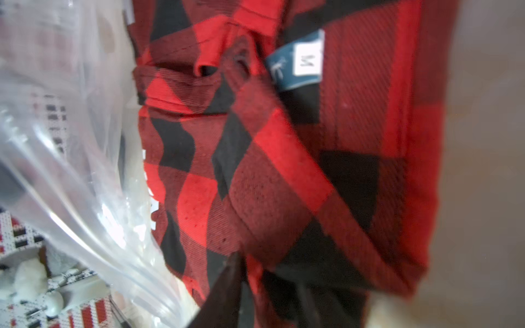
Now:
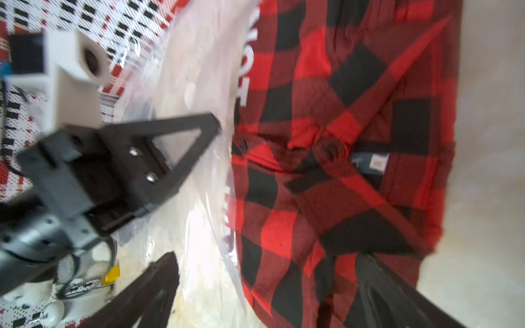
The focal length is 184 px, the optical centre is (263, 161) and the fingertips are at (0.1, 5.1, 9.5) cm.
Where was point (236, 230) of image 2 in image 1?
[160, 204]
